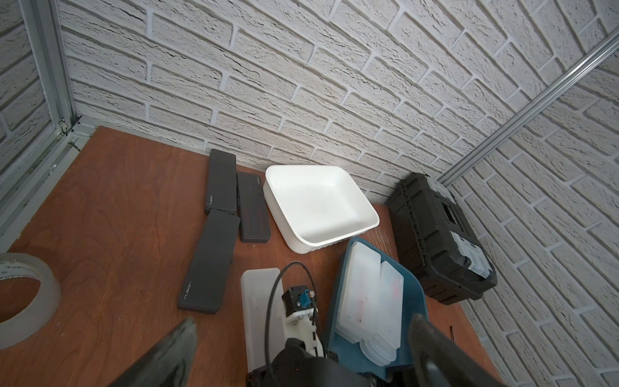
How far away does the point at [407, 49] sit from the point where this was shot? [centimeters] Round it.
54 cm, roughly.

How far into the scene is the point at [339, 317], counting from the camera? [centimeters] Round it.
42 cm, roughly.

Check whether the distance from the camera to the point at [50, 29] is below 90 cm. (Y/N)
Y

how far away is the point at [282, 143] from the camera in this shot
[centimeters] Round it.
67 cm or so.

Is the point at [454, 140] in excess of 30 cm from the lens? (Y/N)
Y

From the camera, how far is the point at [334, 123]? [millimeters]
It's 650 mm away.

